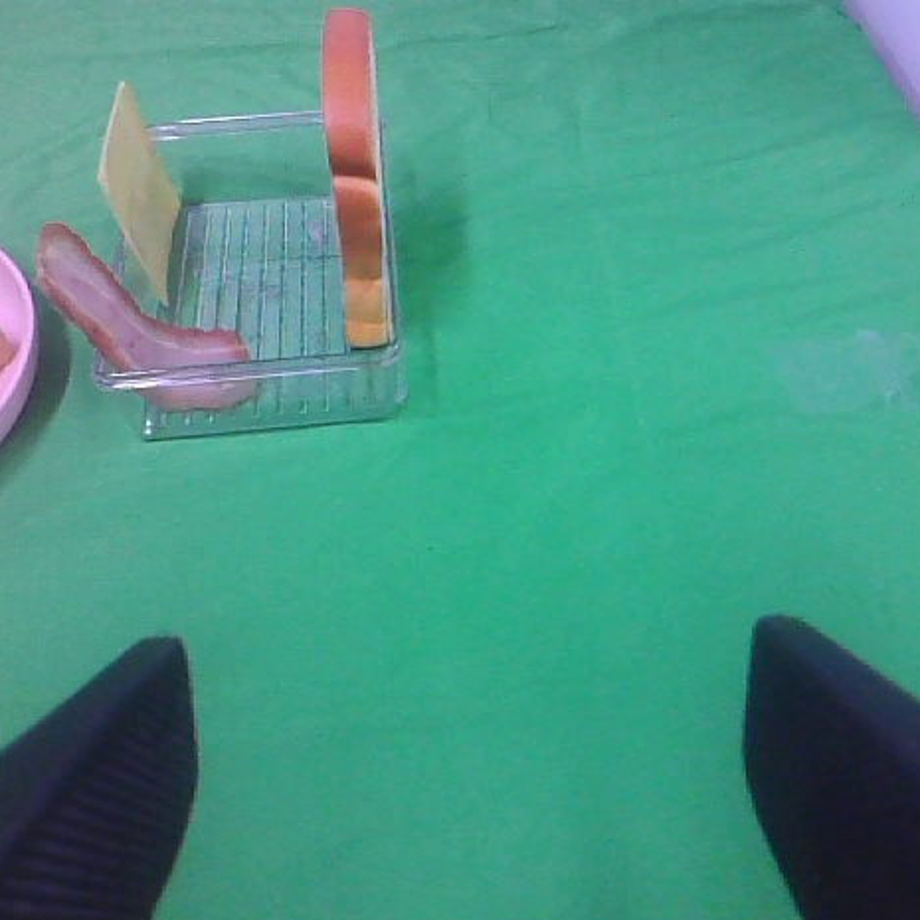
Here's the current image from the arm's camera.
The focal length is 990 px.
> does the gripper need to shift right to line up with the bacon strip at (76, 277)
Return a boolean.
False
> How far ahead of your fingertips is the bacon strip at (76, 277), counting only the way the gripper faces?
31.6 centimetres
